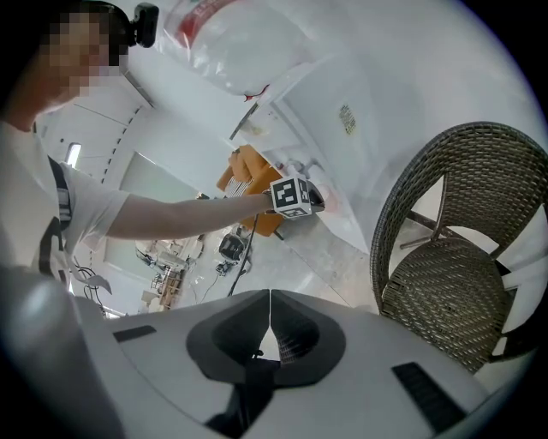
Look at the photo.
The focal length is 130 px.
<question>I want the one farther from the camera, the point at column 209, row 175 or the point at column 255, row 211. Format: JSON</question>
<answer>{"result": "point at column 209, row 175"}</answer>
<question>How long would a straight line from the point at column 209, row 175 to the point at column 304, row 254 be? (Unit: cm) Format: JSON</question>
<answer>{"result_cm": 278.2}</answer>
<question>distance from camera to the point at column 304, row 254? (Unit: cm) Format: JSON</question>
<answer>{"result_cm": 98.4}</answer>
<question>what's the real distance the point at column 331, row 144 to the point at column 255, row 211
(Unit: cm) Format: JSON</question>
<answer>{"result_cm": 22.5}</answer>
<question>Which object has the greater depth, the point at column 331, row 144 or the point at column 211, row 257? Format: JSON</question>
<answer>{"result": "point at column 211, row 257"}</answer>
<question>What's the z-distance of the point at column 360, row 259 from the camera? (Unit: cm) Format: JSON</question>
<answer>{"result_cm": 67.6}</answer>
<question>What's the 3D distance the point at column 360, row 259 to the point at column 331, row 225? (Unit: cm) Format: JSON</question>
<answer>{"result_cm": 27.5}</answer>
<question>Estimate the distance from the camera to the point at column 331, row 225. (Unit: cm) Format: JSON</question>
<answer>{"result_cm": 72.5}</answer>
